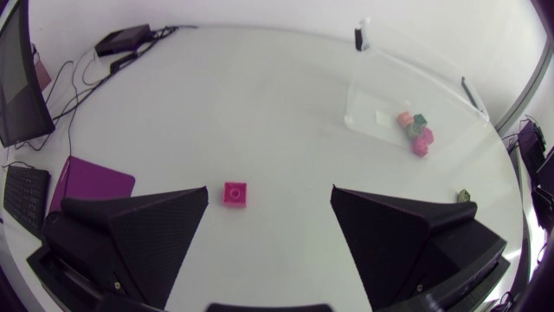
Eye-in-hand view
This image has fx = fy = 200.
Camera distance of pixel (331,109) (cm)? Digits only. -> 39.1
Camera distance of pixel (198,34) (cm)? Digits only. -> 57.1
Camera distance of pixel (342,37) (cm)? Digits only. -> 58.5
